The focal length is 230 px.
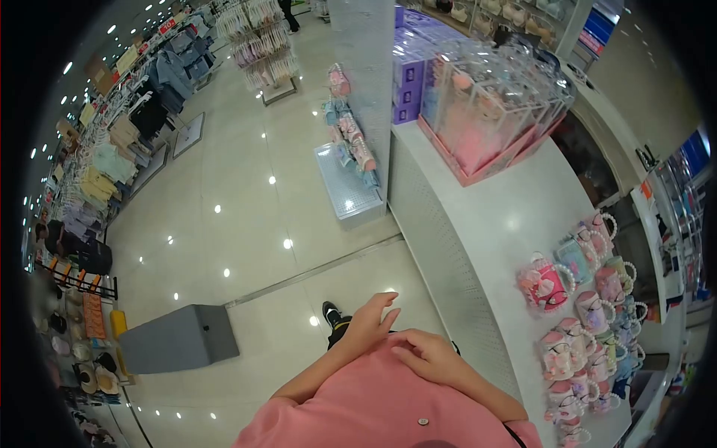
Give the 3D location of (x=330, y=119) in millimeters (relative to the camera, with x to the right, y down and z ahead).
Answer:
(-233, -674, 1149)

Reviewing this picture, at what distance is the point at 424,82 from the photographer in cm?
54.8

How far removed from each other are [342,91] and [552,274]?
115.7 centimetres

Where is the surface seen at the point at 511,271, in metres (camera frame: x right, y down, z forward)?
(0.416, 0.095, 0.583)

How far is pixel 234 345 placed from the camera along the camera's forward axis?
55.79 inches

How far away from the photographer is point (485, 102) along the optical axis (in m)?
0.38

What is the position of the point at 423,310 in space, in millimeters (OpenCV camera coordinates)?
(322, 443, 1357)

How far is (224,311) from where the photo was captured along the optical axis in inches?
56.67

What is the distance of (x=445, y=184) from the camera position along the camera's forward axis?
0.66m

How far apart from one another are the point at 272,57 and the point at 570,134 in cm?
312.0

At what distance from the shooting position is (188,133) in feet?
7.84

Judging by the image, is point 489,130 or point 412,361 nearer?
point 412,361

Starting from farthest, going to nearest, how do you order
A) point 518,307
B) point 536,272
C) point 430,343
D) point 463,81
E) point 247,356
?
1. point 247,356
2. point 518,307
3. point 536,272
4. point 463,81
5. point 430,343

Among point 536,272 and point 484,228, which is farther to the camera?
point 484,228

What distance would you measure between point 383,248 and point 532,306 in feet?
3.42

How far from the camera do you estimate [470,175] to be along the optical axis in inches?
23.82

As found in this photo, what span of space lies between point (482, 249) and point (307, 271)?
1226 mm

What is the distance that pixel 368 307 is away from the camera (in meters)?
0.42

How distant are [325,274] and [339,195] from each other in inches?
20.60

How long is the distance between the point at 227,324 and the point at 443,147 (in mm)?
1791

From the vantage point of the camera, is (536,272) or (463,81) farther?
(536,272)

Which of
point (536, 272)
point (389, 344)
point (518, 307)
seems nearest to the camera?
point (389, 344)

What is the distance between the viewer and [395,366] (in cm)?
32.6
